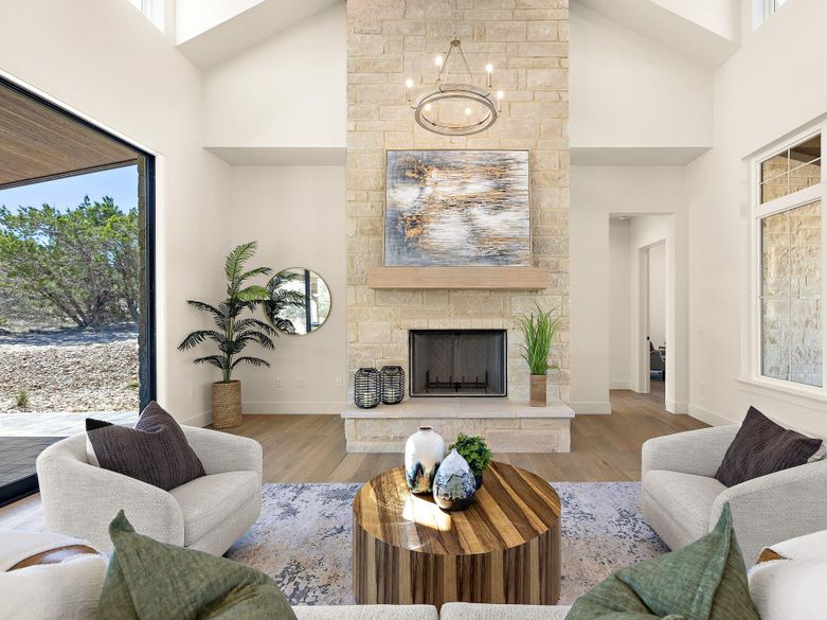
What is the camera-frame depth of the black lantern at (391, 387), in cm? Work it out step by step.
Edge pixels: (392, 364), (393, 404)
Actual span across the line of sight ≈ 36.9 cm
Span in pixels = √((393 − 392)² + (404 − 364)²) = 40 px
Focal length ≈ 440 px
Distance = focal length × actual span / span in pixels = 440 × 36.9 / 40 = 405.9 cm
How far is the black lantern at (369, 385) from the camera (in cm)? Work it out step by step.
Edge pixels: (367, 367), (367, 408)
Actual span across the line of sight ≈ 37.0 cm
Span in pixels = 408 − 367 = 41 px
Distance = focal length × actual span / span in pixels = 440 × 37.0 / 41 = 397.1 cm
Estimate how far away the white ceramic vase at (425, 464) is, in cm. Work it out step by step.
Edge pixels: (425, 425), (425, 494)
Actual span across the line of sight ≈ 30.9 cm
Span in pixels = 494 − 425 = 69 px
Distance = focal length × actual span / span in pixels = 440 × 30.9 / 69 = 197.0 cm
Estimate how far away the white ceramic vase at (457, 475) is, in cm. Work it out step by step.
Edge pixels: (455, 448), (455, 510)
Actual span across the line of sight ≈ 25.7 cm
Span in pixels = 510 − 448 = 62 px
Distance = focal length × actual span / span in pixels = 440 × 25.7 / 62 = 182.4 cm
